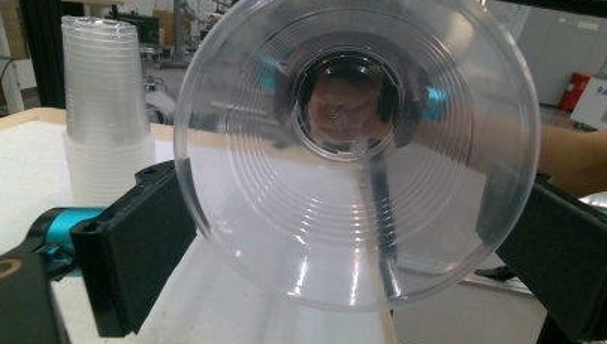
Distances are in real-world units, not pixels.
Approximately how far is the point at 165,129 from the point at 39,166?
22.4 centimetres

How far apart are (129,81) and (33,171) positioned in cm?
21.2

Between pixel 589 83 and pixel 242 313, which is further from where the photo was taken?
pixel 589 83

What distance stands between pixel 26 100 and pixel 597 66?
19.225 feet

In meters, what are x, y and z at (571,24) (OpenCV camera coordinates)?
(3.319, -1.822, 3.941)

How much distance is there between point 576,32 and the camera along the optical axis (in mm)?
3974

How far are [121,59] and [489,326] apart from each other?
117.8cm

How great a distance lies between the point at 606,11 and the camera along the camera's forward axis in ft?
3.318

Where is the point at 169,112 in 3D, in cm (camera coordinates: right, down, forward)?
(-74.4, -32.9, 181.0)

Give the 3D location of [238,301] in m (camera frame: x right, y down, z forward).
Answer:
(-0.053, 0.105, 0.265)

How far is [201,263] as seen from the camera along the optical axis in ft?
0.974

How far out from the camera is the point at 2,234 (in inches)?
11.19

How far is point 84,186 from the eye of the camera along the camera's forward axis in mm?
277

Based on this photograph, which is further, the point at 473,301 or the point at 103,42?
the point at 473,301

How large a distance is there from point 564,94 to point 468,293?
179.09 inches

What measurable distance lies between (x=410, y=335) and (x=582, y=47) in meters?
4.923

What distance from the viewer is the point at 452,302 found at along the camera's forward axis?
1.070m

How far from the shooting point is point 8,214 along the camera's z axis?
30.7 cm

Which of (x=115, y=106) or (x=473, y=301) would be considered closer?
(x=115, y=106)

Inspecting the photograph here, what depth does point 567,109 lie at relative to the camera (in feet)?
13.898

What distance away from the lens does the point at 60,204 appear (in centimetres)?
32.9

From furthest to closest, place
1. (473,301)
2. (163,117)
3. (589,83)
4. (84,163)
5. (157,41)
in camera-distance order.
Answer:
(589,83) > (157,41) > (163,117) > (473,301) > (84,163)

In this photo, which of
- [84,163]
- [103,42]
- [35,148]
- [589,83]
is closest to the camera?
[103,42]
